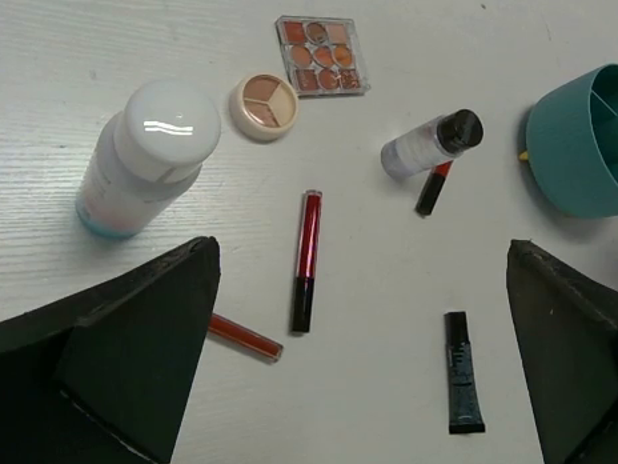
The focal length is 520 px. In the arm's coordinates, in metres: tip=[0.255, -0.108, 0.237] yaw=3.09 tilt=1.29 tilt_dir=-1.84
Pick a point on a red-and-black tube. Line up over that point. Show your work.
Red-and-black tube: at (307, 260)
Where the gripper would land: (162, 314)
Offset right in the picture ≈ 0.093 m
Offset up in the picture ≈ 0.043 m
Picture right, in the arm's axes = (cos(yaw), sin(yaw)) = (cos(3.09), sin(3.09)) = (-0.999, 0.052)
Picture up, in the arm's axes = (-sin(yaw), cos(yaw)) = (-0.052, -0.999)
Move = offset right × picture right + offset up × picture up = 0.093 × (-0.999, 0.052) + 0.043 × (-0.052, -0.999) = (-0.095, -0.038) m
Goal = tip + move = (0.255, -0.108) + (-0.095, -0.038) = (0.160, -0.146) m
Length of the move = √((-0.095)² + (-0.038)²) = 0.102 m
Lined up before the move (within 0.02 m)? 0.102 ≥ 0.02, so no
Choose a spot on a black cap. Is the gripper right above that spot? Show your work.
Black cap: at (458, 130)
Where the gripper would land: (162, 314)
Offset right in the picture ≈ 0.165 m
Offset up in the picture ≈ 0.132 m
Picture right, in the arm's axes = (cos(yaw), sin(yaw)) = (cos(3.09), sin(3.09)) = (-0.999, 0.052)
Picture up, in the arm's axes = (-sin(yaw), cos(yaw)) = (-0.052, -0.999)
Move = offset right × picture right + offset up × picture up = 0.165 × (-0.999, 0.052) + 0.132 × (-0.052, -0.999) = (-0.172, -0.123) m
Goal = tip + move = (0.255, -0.108) + (-0.172, -0.123) = (0.083, -0.231) m
Length of the move = √((-0.172)² + (-0.123)²) = 0.211 m
Lined up (within 0.02 m)? 0.211 ≥ 0.02, so no
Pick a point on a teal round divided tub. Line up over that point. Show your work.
Teal round divided tub: at (600, 136)
Where the gripper would land: (162, 314)
Offset right in the picture ≈ 0.351 m
Offset up in the picture ≈ 0.177 m
Picture right, in the arm's axes = (cos(yaw), sin(yaw)) = (cos(3.09), sin(3.09)) = (-0.999, 0.052)
Picture up, in the arm's axes = (-sin(yaw), cos(yaw)) = (-0.052, -0.999)
Move = offset right × picture right + offset up × picture up = 0.351 × (-0.999, 0.052) + 0.177 × (-0.052, -0.999) = (-0.360, -0.159) m
Goal = tip + move = (0.255, -0.108) + (-0.360, -0.159) = (-0.105, -0.267) m
Length of the move = √((-0.360)² + (-0.159)²) = 0.394 m
Lined up before the move (within 0.02 m)? 0.394 ≥ 0.02, so no
